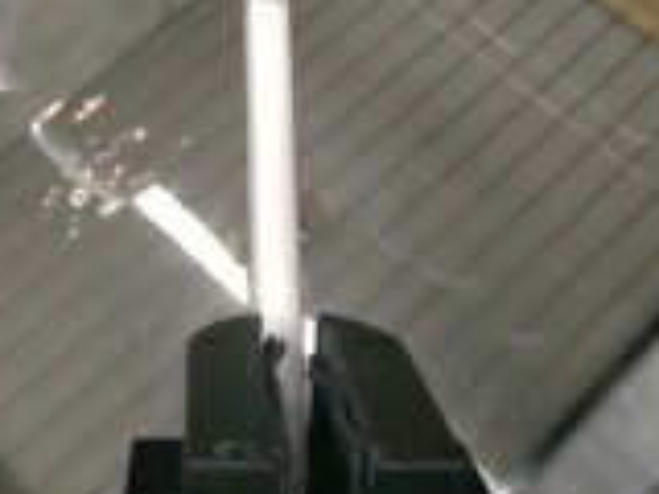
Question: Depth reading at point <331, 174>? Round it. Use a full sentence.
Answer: The z-distance from the camera to point <331, 174> is 9 inches.

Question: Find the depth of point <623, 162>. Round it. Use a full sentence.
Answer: The range from the camera to point <623, 162> is 10 inches.

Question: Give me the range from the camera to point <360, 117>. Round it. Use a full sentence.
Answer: The depth at point <360, 117> is 10 inches.

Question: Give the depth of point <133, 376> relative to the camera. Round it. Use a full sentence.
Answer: From the viewpoint of this photo, point <133, 376> is 8 inches away.

